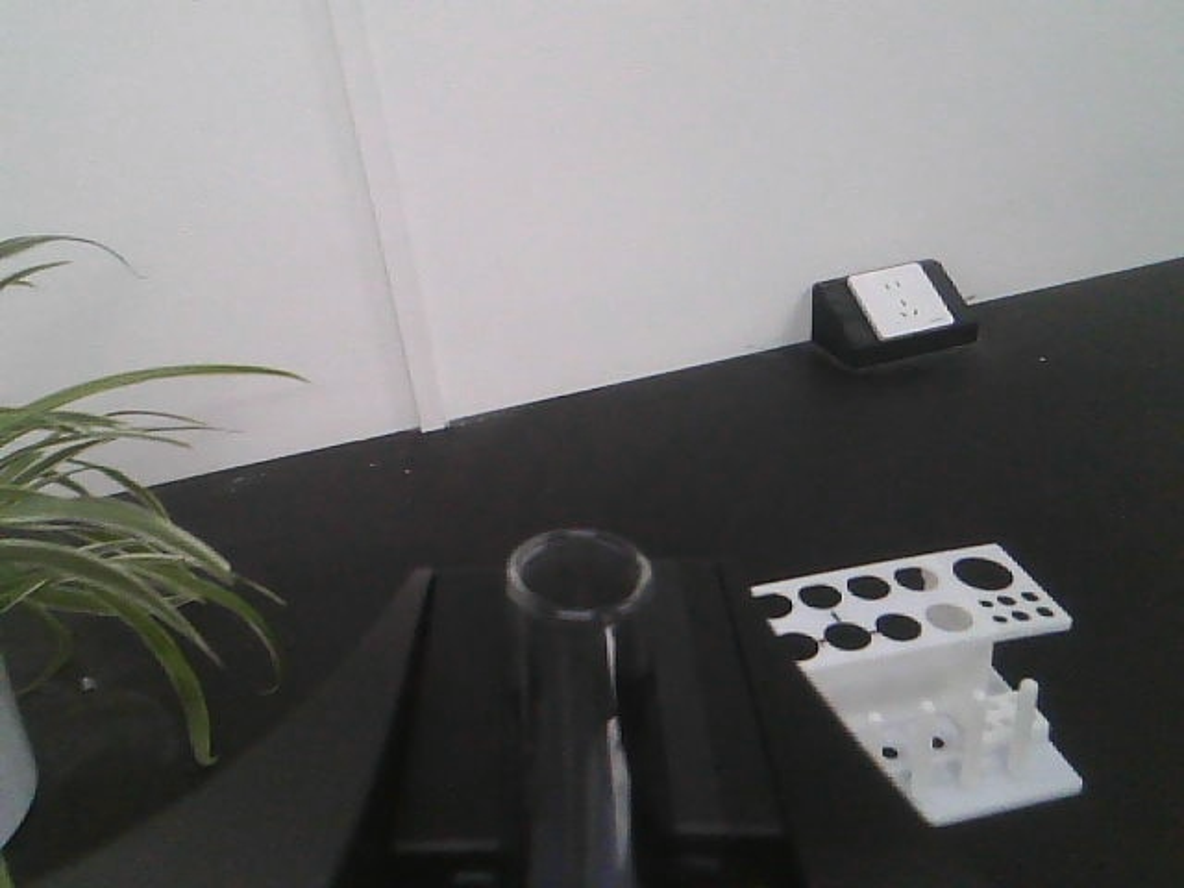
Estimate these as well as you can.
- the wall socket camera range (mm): 986
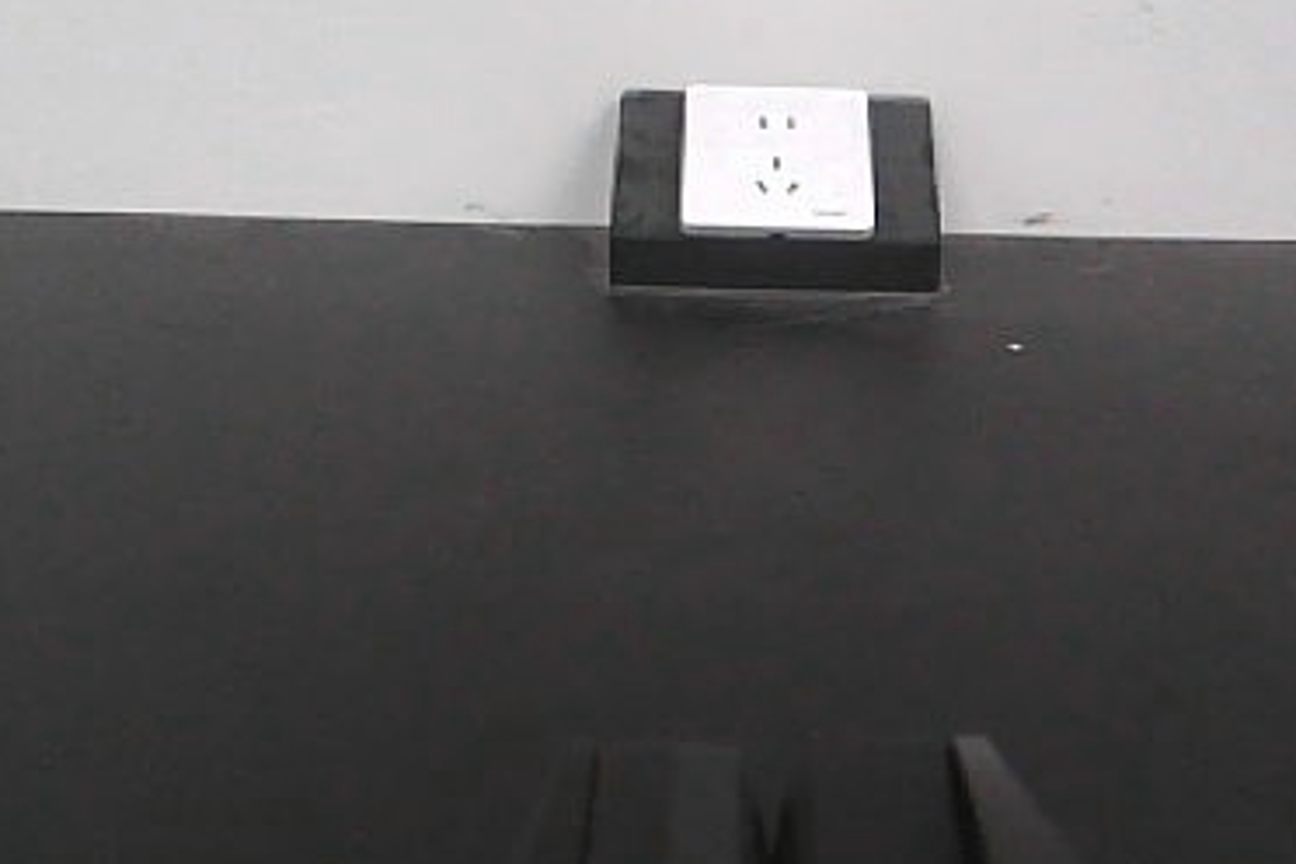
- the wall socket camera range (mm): 771
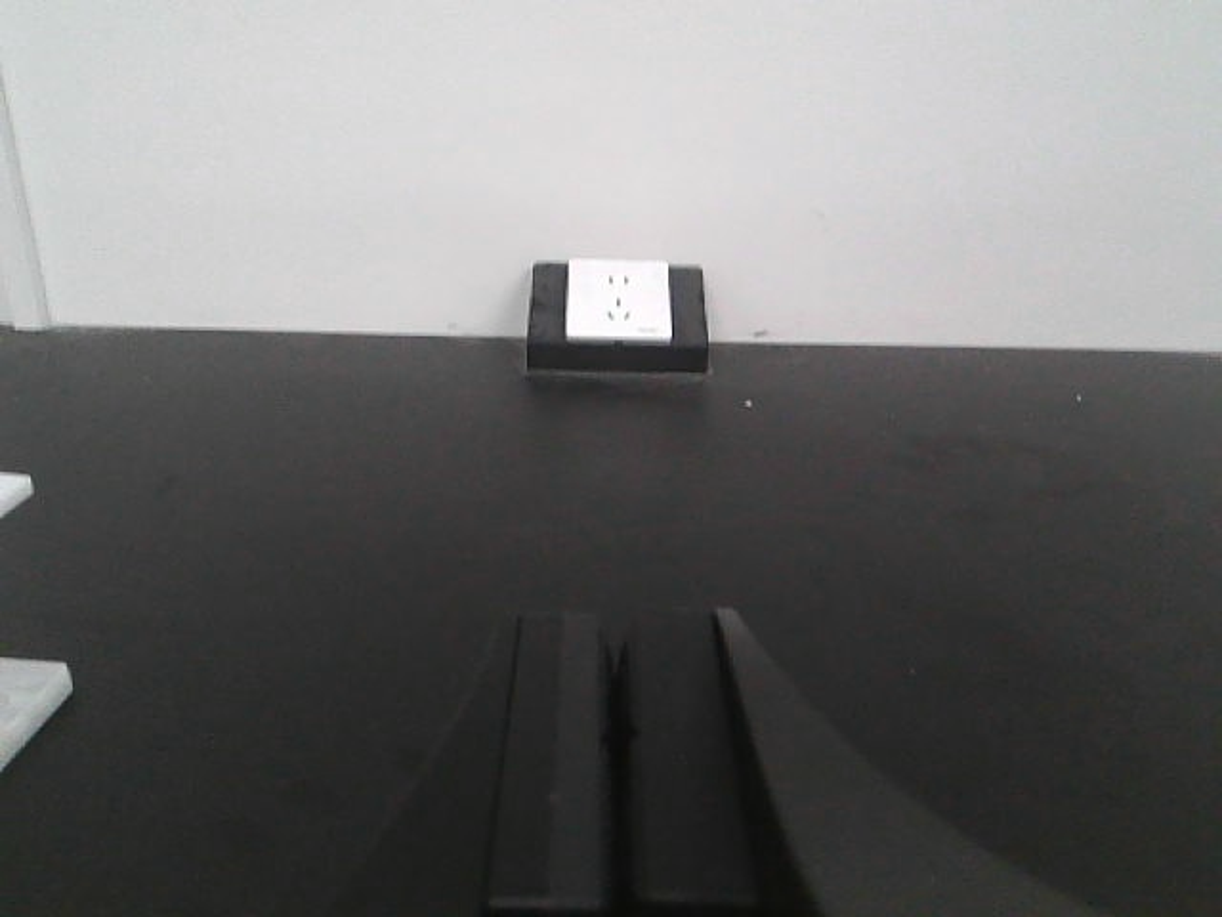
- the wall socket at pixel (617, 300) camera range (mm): 776
